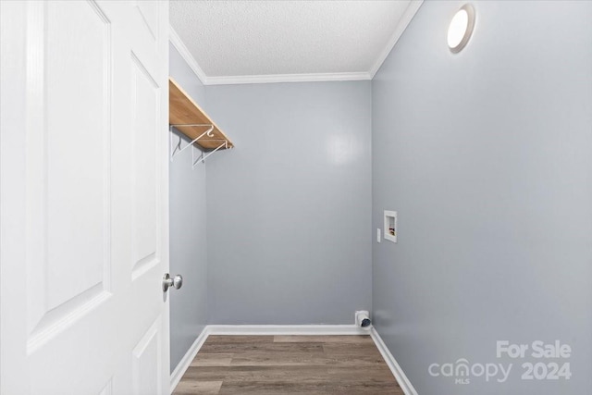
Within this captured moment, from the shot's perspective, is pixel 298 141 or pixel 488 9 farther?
pixel 298 141

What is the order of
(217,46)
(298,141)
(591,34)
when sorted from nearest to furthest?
(591,34), (217,46), (298,141)

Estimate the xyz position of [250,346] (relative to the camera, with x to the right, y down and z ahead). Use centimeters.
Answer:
(-39, 126, 246)

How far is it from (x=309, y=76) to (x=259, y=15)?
90 centimetres

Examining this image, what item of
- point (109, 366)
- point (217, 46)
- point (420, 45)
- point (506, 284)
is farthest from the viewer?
point (217, 46)

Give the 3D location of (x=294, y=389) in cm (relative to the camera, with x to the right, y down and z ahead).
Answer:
(-1, 126, 191)

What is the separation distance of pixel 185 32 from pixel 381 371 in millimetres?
2757

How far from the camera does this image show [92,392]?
0.56 meters

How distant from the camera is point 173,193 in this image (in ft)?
6.53

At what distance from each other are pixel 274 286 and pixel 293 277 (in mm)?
200

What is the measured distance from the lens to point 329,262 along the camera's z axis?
2.69 meters

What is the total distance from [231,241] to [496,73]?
2.29m

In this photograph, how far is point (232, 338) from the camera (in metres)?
2.62

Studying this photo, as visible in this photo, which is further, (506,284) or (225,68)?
(225,68)

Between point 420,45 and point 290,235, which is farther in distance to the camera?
point 290,235

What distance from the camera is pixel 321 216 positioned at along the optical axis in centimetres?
269

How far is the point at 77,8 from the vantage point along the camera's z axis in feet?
1.72

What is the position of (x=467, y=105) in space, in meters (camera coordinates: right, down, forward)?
(0.72, -0.39, 1.23)

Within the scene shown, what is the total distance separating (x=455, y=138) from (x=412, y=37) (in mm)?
853

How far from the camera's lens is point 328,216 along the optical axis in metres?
2.68

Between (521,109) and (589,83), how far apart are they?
20cm

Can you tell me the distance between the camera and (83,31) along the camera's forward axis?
0.54 m

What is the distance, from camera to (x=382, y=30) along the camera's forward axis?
203cm
